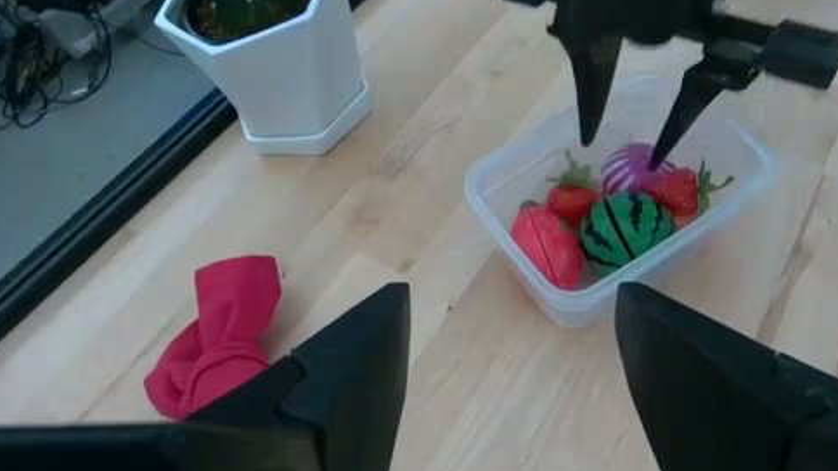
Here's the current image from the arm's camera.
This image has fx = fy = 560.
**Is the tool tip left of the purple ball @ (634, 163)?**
yes

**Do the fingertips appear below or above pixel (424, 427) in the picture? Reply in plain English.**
In the picture, the fingertips are above pixel (424, 427).

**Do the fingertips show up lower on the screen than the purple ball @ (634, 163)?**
Yes.

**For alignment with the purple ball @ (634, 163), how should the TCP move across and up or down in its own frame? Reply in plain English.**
To center the purple ball @ (634, 163) on the tool axis, the gripper moves 10.9 centimetres right and 4.7 centimetres down.

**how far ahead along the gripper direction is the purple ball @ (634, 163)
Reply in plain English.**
The approach depth from the fingertips to the purple ball @ (634, 163) is about 29.6 centimetres.

